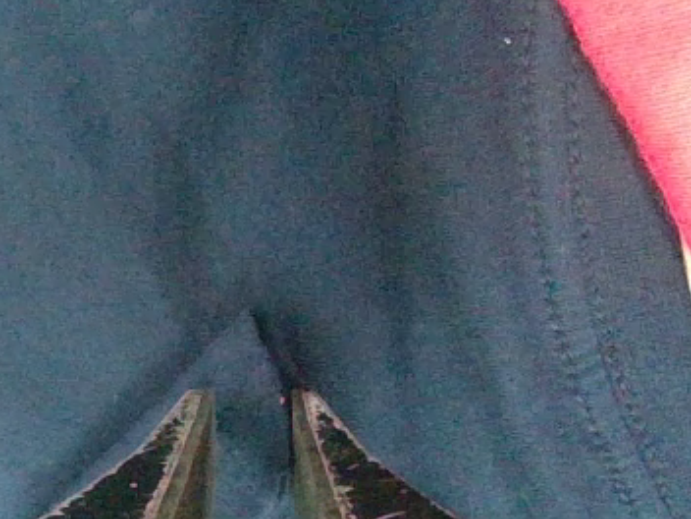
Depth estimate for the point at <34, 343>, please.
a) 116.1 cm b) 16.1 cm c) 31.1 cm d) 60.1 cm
b)

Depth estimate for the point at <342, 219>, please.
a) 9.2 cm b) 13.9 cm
b)

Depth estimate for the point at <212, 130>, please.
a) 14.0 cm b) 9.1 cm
a)

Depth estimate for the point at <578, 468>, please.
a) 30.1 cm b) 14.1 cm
b)

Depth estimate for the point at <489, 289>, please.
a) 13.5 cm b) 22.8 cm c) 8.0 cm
a)

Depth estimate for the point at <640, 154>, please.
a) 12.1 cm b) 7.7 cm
a)

